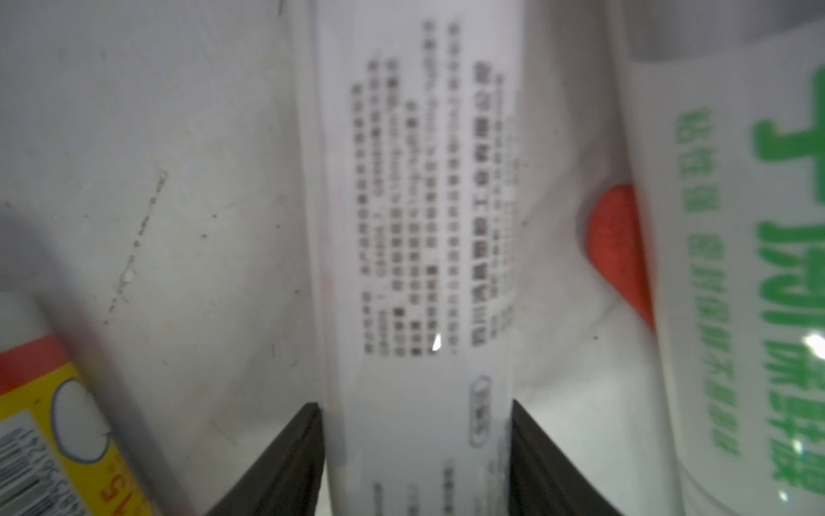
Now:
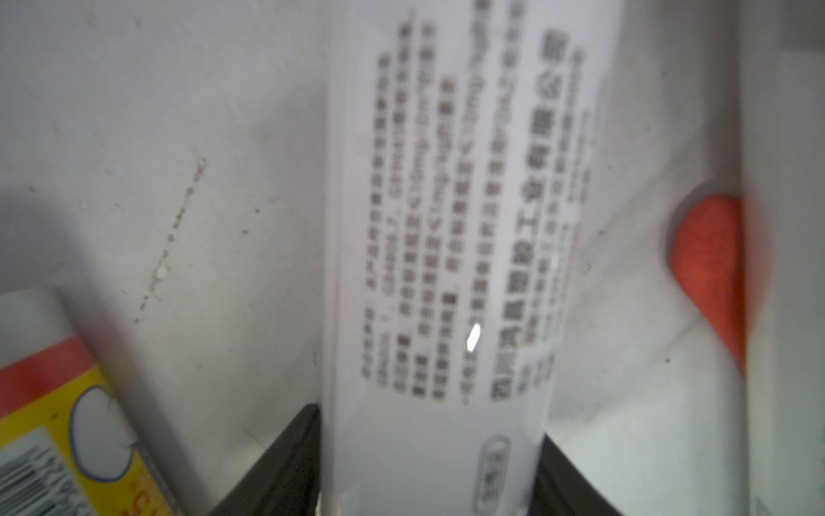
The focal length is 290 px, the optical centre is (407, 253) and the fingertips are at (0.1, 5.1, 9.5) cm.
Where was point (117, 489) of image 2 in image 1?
[96, 470]
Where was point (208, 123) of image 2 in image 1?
[168, 140]
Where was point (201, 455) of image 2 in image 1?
[171, 448]
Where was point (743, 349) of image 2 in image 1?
[654, 320]
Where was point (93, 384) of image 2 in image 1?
[70, 376]
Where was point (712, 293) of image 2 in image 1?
[620, 271]
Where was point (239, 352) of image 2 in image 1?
[202, 348]
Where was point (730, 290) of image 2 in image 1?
[634, 268]
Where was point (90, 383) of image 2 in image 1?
[68, 375]
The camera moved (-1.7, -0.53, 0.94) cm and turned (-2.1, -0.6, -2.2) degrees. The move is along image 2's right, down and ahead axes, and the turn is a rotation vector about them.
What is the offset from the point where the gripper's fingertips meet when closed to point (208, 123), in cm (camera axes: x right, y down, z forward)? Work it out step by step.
Same point in image 1: (168, 140)
Lens distortion: small
Corrected for the turn = (168, 140) rotated by (2.1, 0.6, 2.2) degrees = (174, 119)
Shift in x = 174 - 208 = -34 px
Pixels from centre = 174 - 407 = -233 px
Depth = (focal length * move right - pixels from centre * move ahead) / shift = (290 * (-1.7) - (-233) * 0.94) / (-34) = (-493 - (-219.02)) / (-34) = -273.98 / (-34) = 8.1 cm
Right of the camera: about -5.5 cm
Down from the camera: about -3.4 cm
Offset = (right, down, depth) - fingertips = (-5.5, -3.4, 8.1) - (0.1, 5.1, 9.5) = (-5.6, -8.5, -1.4) cm
Between the fingers? no
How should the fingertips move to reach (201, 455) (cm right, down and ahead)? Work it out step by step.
Same point in image 1: (171, 448)
Lens distortion: small
Corrected for the turn = (171, 448) rotated by (2.1, 0.6, 2.2) degrees = (174, 423)
Shift in y = 423 - 455 = -32 px
Pixels from centre = 423 - 253 = 170 px
Depth = (focal length * move down - pixels from centre * move ahead) / shift = (290 * (-0.53) - 170 * 0.94) / (-32) = (-153.7 - 159.8) / (-32) = -313.5 / (-32) = 9.8 cm
Right of the camera: about -7.0 cm
Down from the camera: about 6.4 cm
Offset = (right, down, depth) - fingertips = (-7.0, 6.4, 9.8) - (0.1, 5.1, 9.5) = (-7.1, 1.3, 0.3) cm
Between the fingers? no
